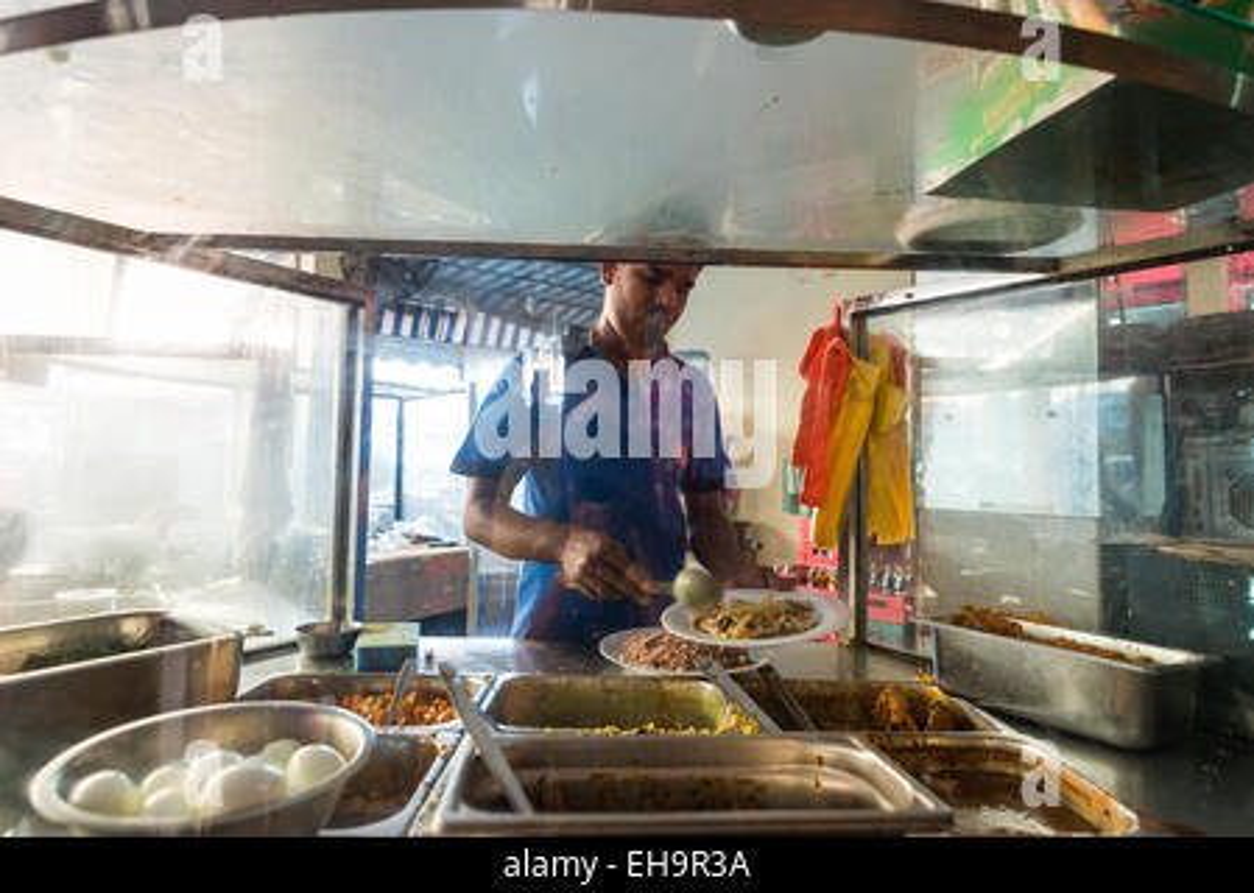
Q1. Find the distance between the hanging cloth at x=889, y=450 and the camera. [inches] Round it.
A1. The depth is 45 inches.

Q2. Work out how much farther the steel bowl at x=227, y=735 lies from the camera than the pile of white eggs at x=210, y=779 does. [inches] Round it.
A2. Looks like 3 inches.

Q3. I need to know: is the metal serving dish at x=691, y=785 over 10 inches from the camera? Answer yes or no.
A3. Yes.

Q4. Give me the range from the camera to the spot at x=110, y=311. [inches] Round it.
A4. The depth is 32 inches.

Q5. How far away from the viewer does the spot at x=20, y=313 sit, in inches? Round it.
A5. I'd say 28 inches.

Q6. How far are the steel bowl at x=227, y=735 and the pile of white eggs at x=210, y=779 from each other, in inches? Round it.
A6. Around 3 inches.

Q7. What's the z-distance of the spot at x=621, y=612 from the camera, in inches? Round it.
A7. Depth: 44 inches.

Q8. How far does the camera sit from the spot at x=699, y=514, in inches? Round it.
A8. Roughly 50 inches from the viewpoint.

